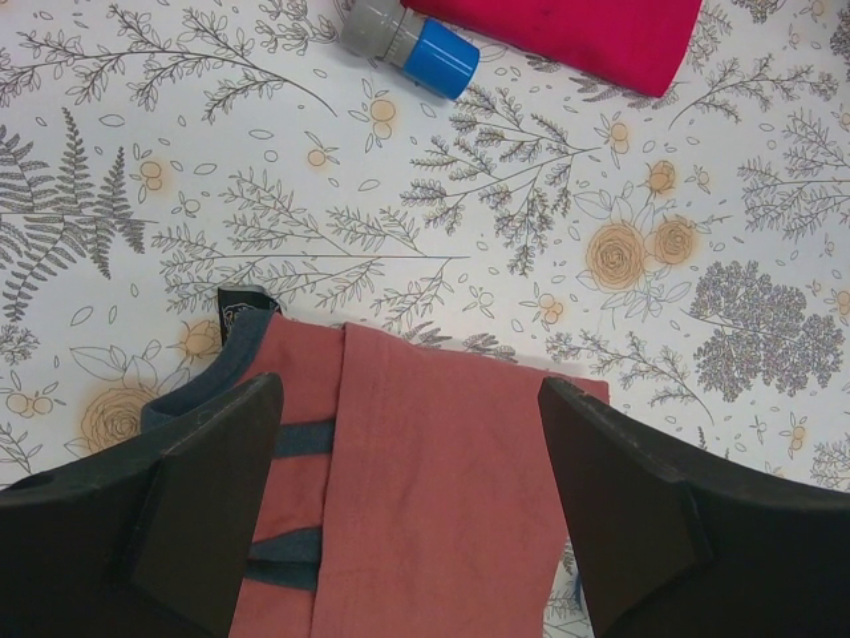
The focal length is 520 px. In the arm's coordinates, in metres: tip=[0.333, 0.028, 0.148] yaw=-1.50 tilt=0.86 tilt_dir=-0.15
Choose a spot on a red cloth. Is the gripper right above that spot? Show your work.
Red cloth: pixel (630, 43)
Going straight down, the gripper lands at: (357, 352)
Error right in the picture ≈ 0.148 m
Error up in the picture ≈ 0.166 m
Picture right, in the arm's axes = (cos(yaw), sin(yaw)) = (cos(-1.50), sin(-1.50)) = (0.071, -0.997)
Picture up, in the arm's axes = (-sin(yaw), cos(yaw)) = (0.997, 0.071)
Move = error right × picture right + error up × picture up = 0.148 × (0.071, -0.997) + 0.166 × (0.997, 0.071) = (0.176, -0.136) m
Target = tip + move = (0.333, 0.028) + (0.176, -0.136) = (0.509, -0.108) m
Distance to move = √(0.176² + (-0.136)²) = 0.222 m
Lined up (within 0.02 m)? 0.222 ≥ 0.02, so no
